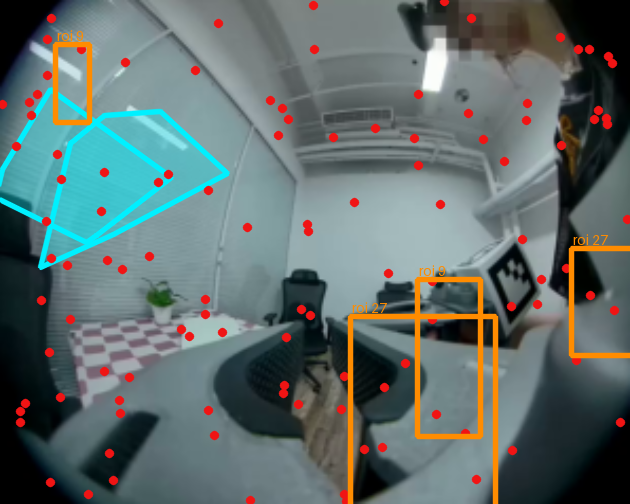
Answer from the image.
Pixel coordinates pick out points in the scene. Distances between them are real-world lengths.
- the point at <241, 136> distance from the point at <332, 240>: 1.65 m
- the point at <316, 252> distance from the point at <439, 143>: 2.38 m
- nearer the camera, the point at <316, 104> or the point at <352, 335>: the point at <352, 335>
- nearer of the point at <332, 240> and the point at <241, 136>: the point at <241, 136>
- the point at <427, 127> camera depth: 1.61 m
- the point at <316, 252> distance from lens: 2.19 m
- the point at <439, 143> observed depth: 1.48 m
